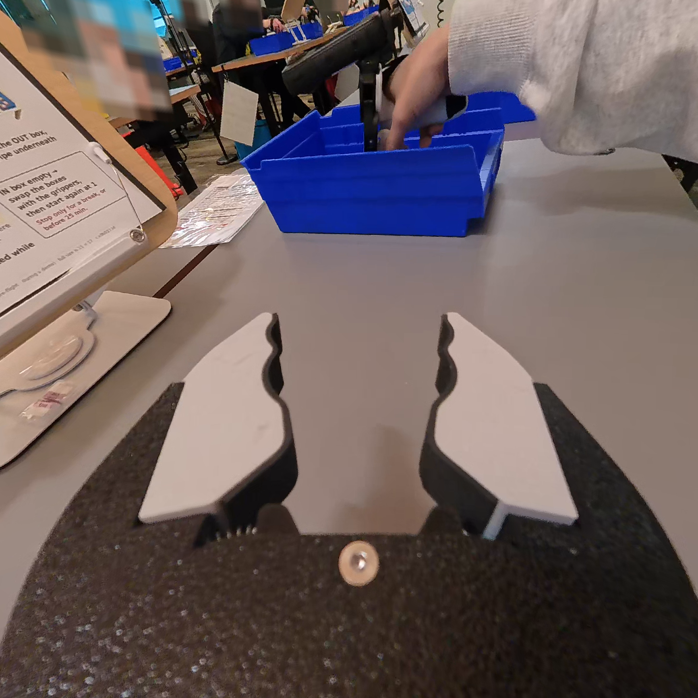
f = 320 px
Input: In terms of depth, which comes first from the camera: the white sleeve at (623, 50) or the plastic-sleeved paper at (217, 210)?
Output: The white sleeve.
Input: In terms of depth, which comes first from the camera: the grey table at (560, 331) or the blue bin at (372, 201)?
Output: The grey table.
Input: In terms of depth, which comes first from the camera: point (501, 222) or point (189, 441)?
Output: Point (189, 441).
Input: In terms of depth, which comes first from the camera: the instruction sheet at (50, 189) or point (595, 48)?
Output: Point (595, 48).
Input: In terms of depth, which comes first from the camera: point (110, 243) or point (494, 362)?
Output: Point (494, 362).
